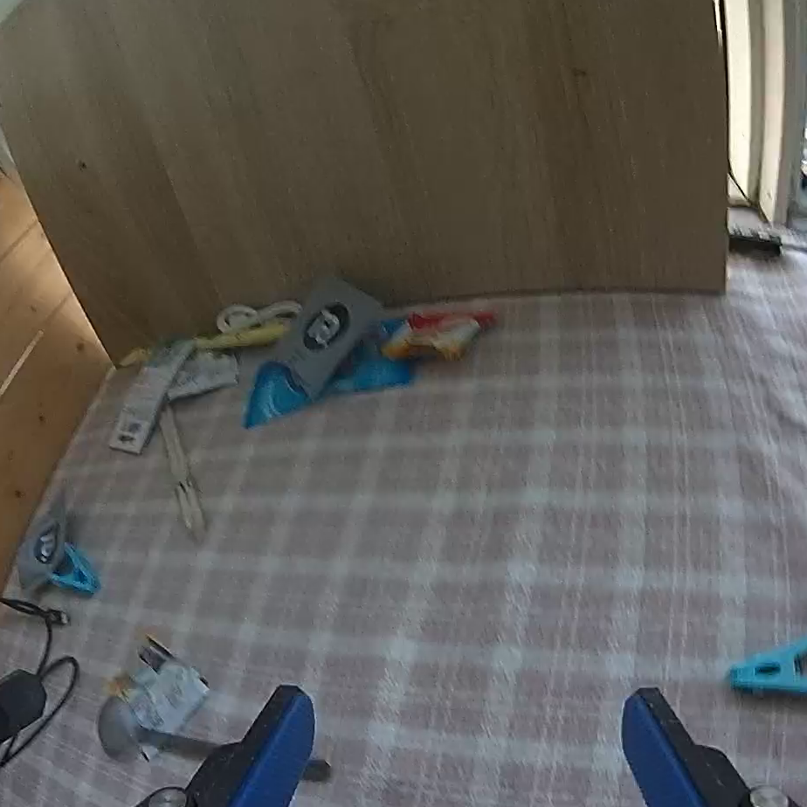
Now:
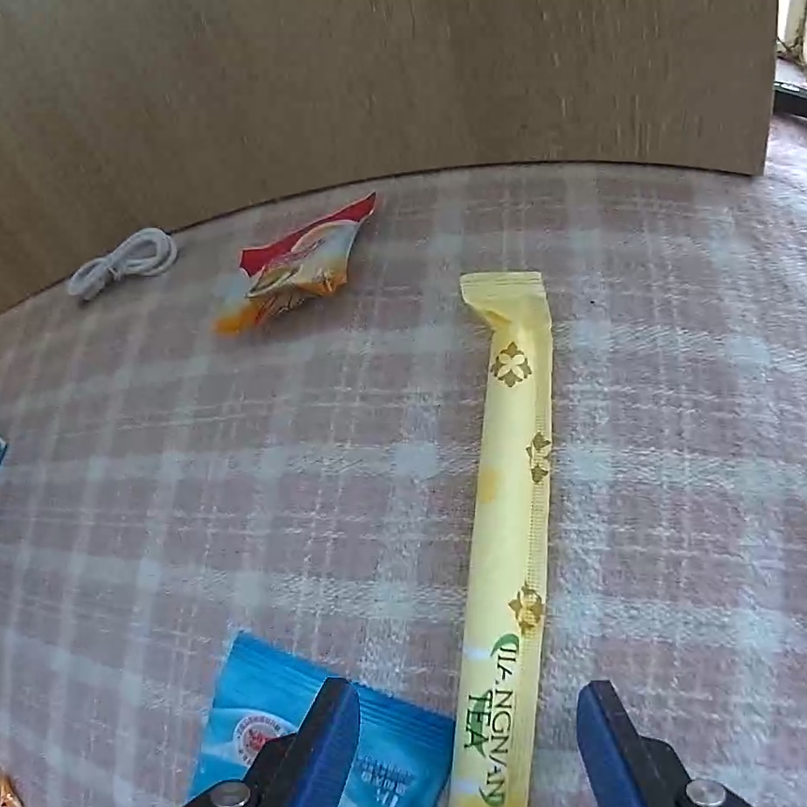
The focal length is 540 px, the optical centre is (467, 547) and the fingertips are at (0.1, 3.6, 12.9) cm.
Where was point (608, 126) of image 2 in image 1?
[639, 264]
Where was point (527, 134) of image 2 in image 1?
[593, 267]
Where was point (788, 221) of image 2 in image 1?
[739, 317]
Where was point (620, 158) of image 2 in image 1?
[643, 286]
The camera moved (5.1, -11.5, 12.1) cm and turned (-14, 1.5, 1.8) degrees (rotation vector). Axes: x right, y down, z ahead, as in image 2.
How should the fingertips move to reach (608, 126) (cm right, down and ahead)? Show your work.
Same point in image 1: (639, 264)
Lens distortion: too large to triangulate
Depth by eye ≈ 16.6 cm
Right of the camera ≈ 5.8 cm
Down from the camera ≈ -17.4 cm
Offset = (right, down, depth) − fingertips = (5.8, -17.4, 16.6) − (0.1, 3.6, 12.9) = (5.7, -21.0, 3.7) cm
Would the fingertips close on that exact spot? no
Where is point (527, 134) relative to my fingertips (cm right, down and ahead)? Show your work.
Same point in image 1: (593, 267)
Lens distortion: too large to triangulate
Depth by eye ≈ 17.8 cm
Right of the camera ≈ 2.5 cm
Down from the camera ≈ -17.5 cm
Offset = (right, down, depth) − fingertips = (2.5, -17.5, 17.8) − (0.1, 3.6, 12.9) = (2.4, -21.1, 4.9) cm
Would the fingertips close on that exact spot? no
